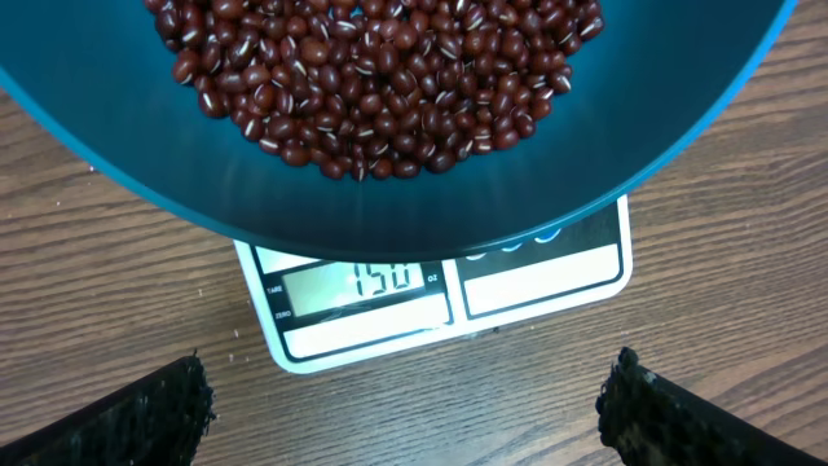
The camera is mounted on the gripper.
- At what distance from the camera does the bowl seen at (387, 206) appear?
1) 42.1 cm 2) 11.2 cm 3) 21.7 cm 4) 81.6 cm
- 2
- Tell me how the hand must move, in its own frame, to be at the beans seen at (375, 78).
1) left: 1.1 cm, down: 5.9 cm and forward: 6.1 cm 2) left: 1.1 cm, up: 5.9 cm and forward: 6.1 cm
- 2
- gripper to the scale seen at (519, 291): go left or go right?
1) left 2) right
- 2
- Side offset from my fingertips to the bowl seen at (387, 206)?
- Left: 0.7 cm.
- Compute the distance along the gripper's forward axis from the finger tips to the scale seen at (519, 291).
1) 18.8 cm 2) 7.3 cm 3) 11.7 cm 4) 30.1 cm
- 2
